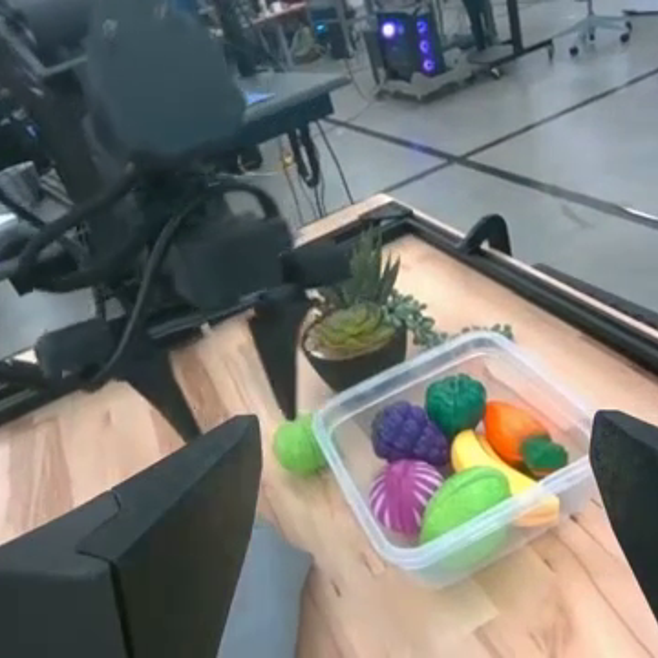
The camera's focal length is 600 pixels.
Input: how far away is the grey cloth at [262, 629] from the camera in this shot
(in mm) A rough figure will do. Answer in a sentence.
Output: Measured from the camera, the grey cloth at [262, 629] is 361 millimeters away.
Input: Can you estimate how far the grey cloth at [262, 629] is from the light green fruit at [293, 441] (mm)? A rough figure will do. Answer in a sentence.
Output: In the real scene, the light green fruit at [293, 441] and the grey cloth at [262, 629] are separated by 159 millimeters, point to point.
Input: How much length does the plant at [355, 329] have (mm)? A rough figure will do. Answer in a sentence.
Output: Judging from the image, the plant at [355, 329] is about 73 millimeters long.
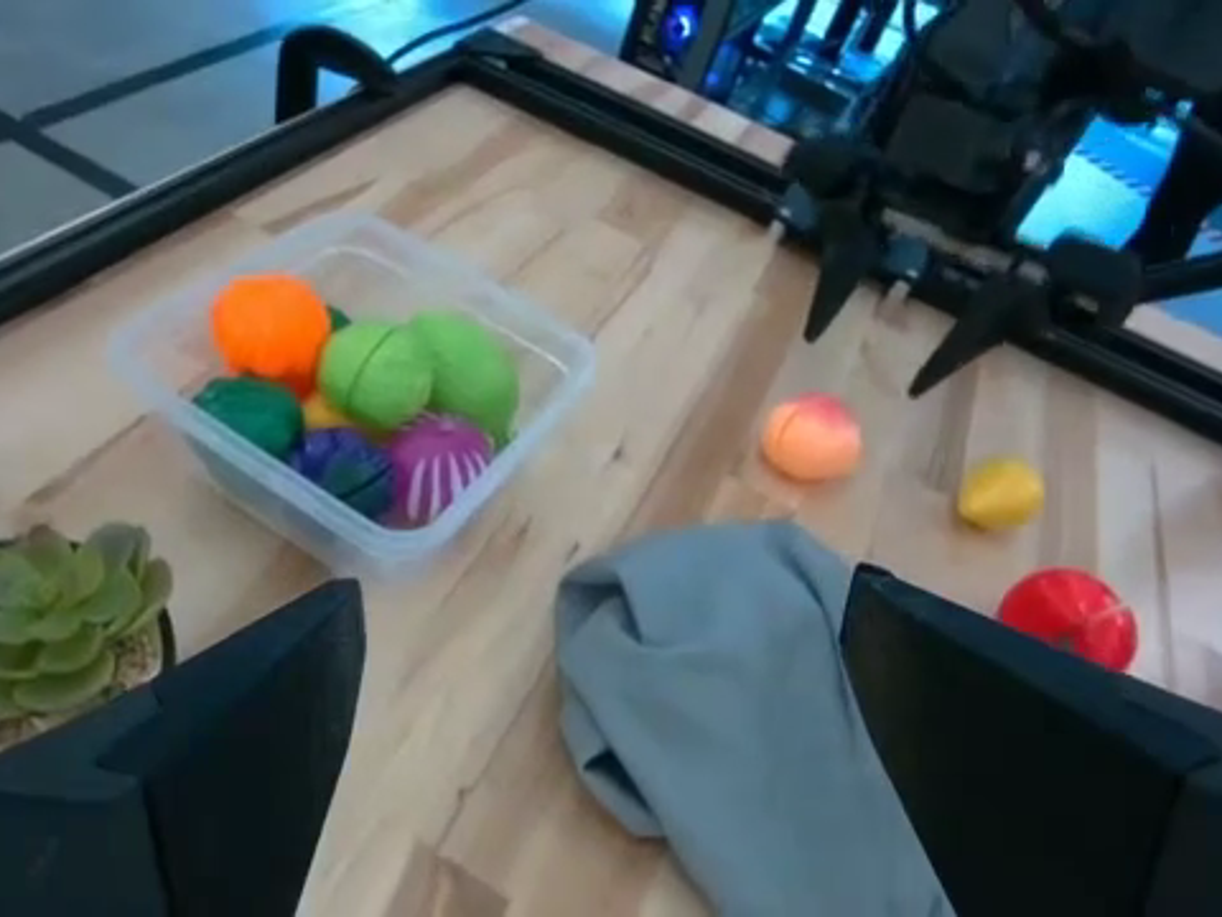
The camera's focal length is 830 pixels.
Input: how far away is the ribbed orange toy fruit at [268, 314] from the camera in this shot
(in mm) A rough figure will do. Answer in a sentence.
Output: Measured from the camera, the ribbed orange toy fruit at [268, 314] is 365 millimeters away.
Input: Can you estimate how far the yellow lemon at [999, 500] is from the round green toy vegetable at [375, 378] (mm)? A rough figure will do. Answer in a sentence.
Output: In the real scene, the round green toy vegetable at [375, 378] and the yellow lemon at [999, 500] are separated by 358 millimeters, point to point.
